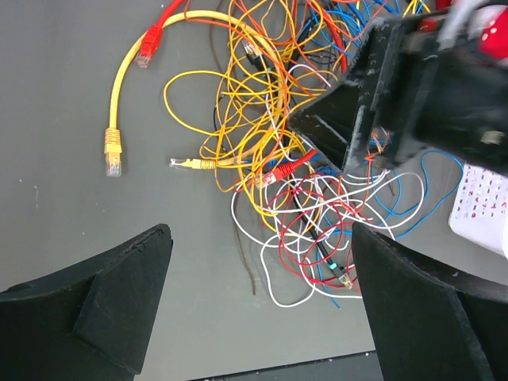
> What's the distance from the claw tips to the red plug located at (152, 40) (cm)? Round it.
23 centimetres
> I need to line up with the thicker yellow lead located at (117, 87). How far sideways (cm)? Round it.
13 centimetres to the left
> tcp to the thicker yellow lead located at (117, 87) along the approach axis, how far
Report lengths in cm. Round it.
18 centimetres
